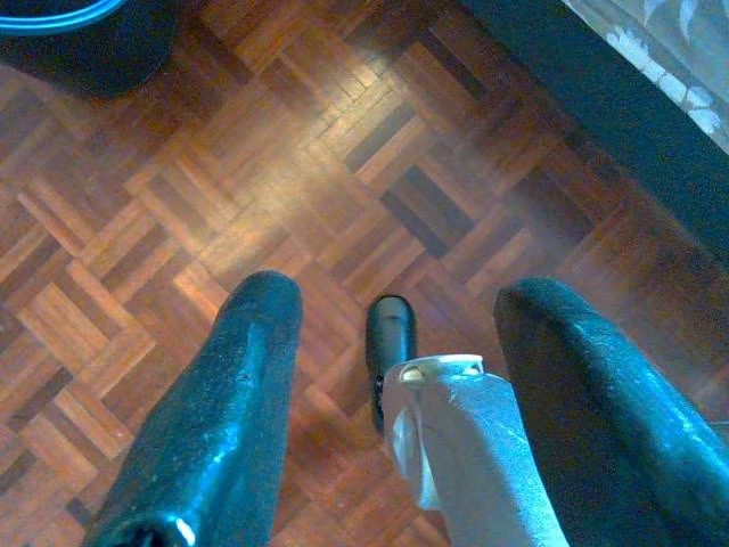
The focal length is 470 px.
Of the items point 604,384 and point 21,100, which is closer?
point 604,384

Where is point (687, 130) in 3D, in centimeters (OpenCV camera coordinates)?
(34.0, -15.0, 48.1)

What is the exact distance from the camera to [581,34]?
0.492 meters

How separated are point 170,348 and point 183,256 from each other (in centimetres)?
13.5

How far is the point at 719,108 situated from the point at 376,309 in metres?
0.444

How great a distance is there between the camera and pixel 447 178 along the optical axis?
26.20 inches

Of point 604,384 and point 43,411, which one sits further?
point 43,411

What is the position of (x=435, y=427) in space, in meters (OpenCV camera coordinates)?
(0.040, 0.092, 0.268)

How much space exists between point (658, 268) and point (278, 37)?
2.143ft

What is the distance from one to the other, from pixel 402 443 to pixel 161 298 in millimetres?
463

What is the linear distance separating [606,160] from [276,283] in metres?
0.699

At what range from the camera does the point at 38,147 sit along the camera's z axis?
67.0cm

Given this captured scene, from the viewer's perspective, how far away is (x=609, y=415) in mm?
61

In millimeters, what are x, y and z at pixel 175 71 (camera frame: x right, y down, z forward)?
(-280, -293, 664)

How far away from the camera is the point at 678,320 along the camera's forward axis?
66.8 cm

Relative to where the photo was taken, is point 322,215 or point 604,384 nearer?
point 604,384

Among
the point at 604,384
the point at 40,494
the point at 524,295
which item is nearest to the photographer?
the point at 604,384

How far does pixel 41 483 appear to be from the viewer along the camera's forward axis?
66.3 cm

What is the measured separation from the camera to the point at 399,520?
0.661 metres

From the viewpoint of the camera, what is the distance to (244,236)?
2.181 feet

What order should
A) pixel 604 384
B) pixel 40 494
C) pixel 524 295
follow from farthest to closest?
pixel 40 494
pixel 524 295
pixel 604 384

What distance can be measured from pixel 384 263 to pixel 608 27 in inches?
15.08

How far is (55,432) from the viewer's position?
0.664 m
